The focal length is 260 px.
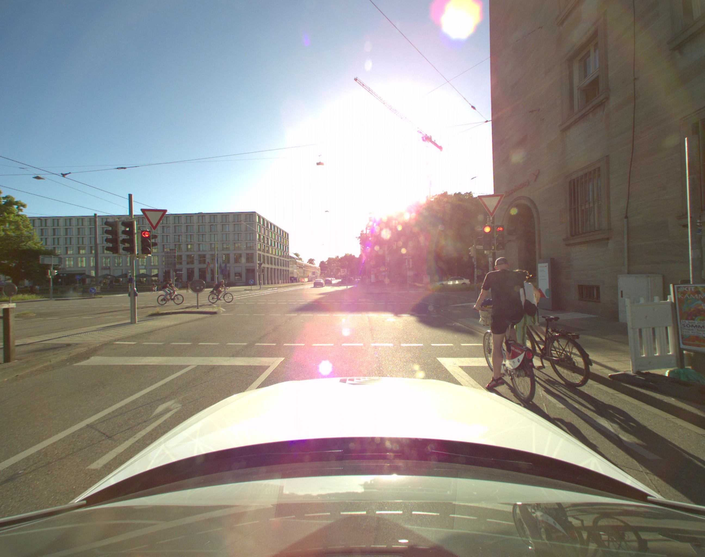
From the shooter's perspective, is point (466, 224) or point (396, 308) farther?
point (466, 224)

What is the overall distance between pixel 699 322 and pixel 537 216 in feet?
28.2

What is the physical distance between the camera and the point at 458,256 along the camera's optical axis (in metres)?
42.5

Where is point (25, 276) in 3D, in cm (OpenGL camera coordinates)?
(-4733, 3, -3756)

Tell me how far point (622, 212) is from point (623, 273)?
5.49 ft

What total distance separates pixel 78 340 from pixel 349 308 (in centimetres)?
988

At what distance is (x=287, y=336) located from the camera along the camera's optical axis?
7230mm

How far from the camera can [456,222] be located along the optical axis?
41399 mm

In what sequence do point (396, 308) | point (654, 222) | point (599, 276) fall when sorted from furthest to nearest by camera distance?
point (396, 308)
point (599, 276)
point (654, 222)

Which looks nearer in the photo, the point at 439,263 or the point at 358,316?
the point at 358,316

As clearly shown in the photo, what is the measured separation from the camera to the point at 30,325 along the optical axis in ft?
32.1

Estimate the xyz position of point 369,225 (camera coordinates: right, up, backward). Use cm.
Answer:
(236, 994, -5120)

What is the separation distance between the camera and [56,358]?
5077 mm

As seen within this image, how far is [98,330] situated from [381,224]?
4445 centimetres

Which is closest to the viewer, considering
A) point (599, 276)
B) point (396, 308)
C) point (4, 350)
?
point (4, 350)

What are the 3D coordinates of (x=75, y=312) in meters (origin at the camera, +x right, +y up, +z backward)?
(-15.08, -1.86, -14.11)

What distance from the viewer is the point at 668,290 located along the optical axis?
143 inches

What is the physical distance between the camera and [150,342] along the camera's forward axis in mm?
6596

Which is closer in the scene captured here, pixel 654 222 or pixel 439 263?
pixel 654 222

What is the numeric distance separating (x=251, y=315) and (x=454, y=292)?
17.7m

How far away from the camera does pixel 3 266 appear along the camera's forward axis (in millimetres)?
36591

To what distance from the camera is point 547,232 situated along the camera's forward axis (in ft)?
34.3

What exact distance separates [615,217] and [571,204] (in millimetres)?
1770
